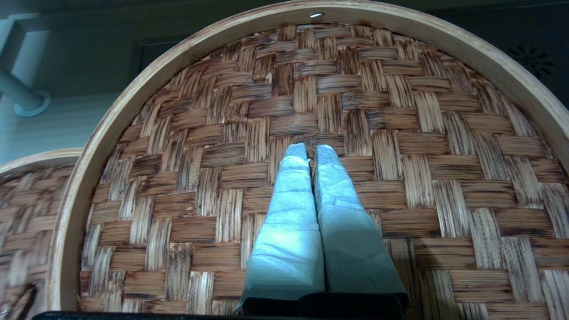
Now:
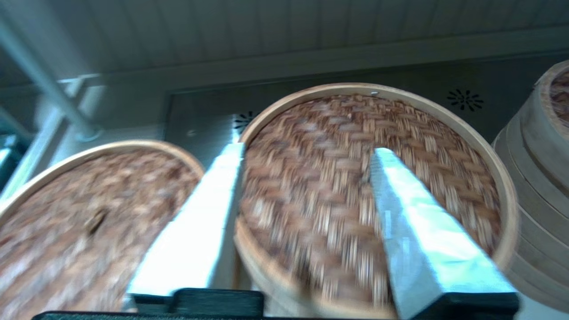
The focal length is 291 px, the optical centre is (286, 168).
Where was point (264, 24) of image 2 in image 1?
out of view
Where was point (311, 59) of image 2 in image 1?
out of view
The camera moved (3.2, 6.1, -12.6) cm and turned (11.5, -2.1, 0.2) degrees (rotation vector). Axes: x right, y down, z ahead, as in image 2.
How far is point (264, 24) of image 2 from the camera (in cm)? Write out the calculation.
Match in image 1: out of view, so can't triangulate
Depth by eye: about 56.3 cm
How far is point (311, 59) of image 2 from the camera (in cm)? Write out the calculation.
Match in image 1: out of view, so can't triangulate
Depth by eye: about 62.3 cm
